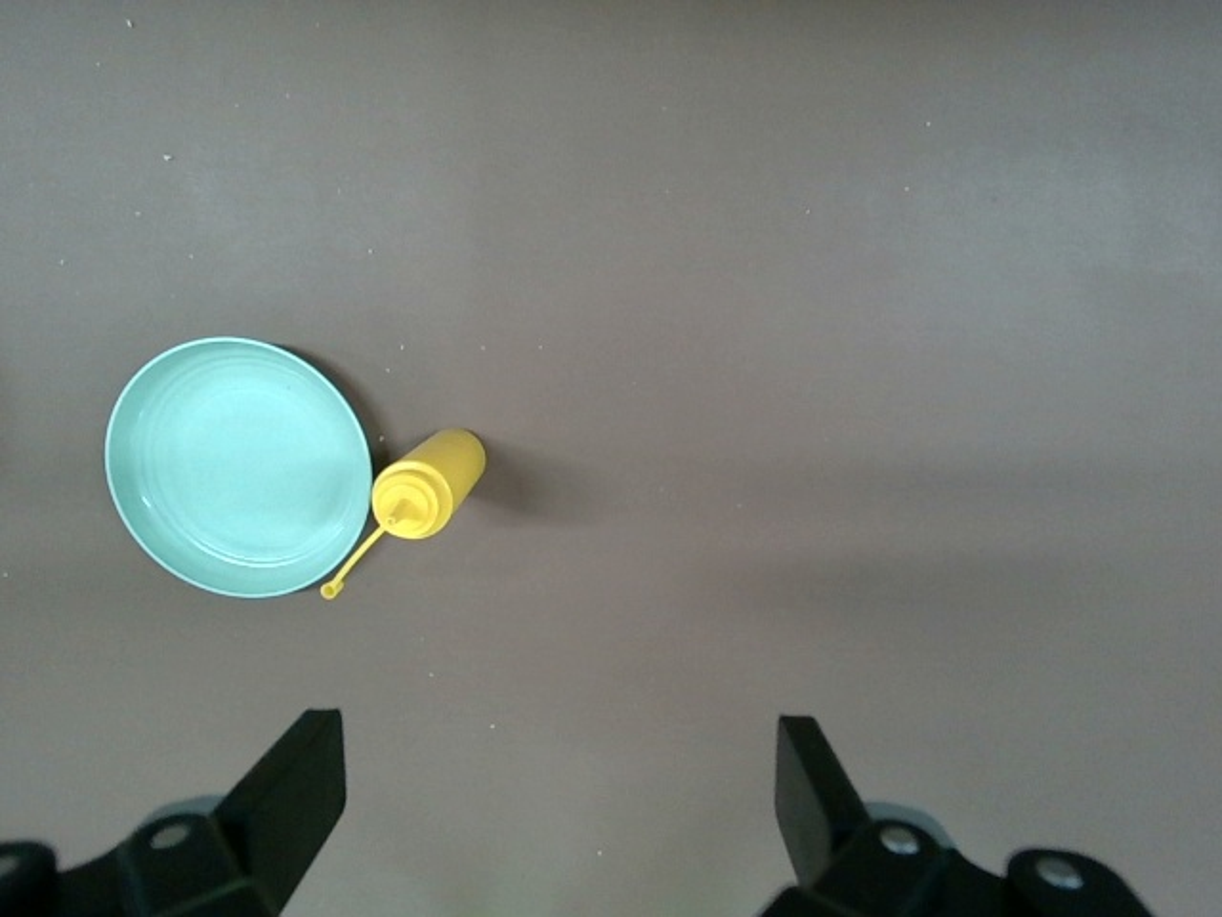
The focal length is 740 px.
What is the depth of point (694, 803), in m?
0.630
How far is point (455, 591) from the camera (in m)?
0.592
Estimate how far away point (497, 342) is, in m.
0.551
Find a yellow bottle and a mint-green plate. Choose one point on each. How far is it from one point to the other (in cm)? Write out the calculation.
Yellow bottle: pixel (426, 486), depth: about 42.5 cm
Mint-green plate: pixel (239, 476), depth: about 56.7 cm
Gap in the image plane: about 18.2 cm
Depth gap = 56.7 - 42.5 = 14.2 cm
Straight-line distance = sqrt(gap in the image plane^2 + depth gap^2) = sqrt(18.2^2 + 14.2^2) = 23.1 cm
